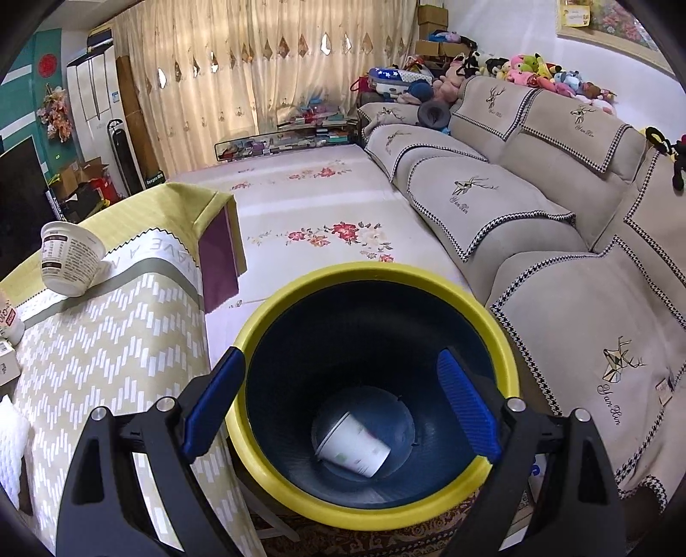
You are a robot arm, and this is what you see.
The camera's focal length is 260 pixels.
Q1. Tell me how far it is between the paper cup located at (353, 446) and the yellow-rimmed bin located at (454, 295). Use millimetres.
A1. It's about 212 millimetres.

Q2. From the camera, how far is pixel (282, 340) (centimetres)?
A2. Pixel (282, 340) sits about 23.8 centimetres away.

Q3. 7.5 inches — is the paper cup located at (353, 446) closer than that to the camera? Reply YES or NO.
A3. NO.

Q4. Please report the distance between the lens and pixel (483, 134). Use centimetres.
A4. Its depth is about 122.4 centimetres.

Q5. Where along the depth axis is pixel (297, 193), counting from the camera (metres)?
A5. The camera is 1.395 metres from pixel (297, 193).

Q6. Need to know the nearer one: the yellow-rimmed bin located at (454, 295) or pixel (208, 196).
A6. Going with the yellow-rimmed bin located at (454, 295).

